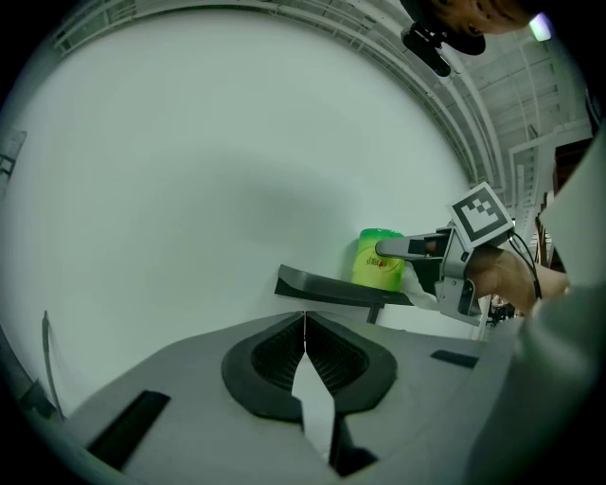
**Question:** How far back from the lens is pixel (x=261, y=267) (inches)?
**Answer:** Estimated at 8.8 inches.

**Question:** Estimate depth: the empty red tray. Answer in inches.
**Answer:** The camera can't see the empty red tray from here.

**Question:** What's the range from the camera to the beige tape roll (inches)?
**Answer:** I can't spot any beige tape roll.

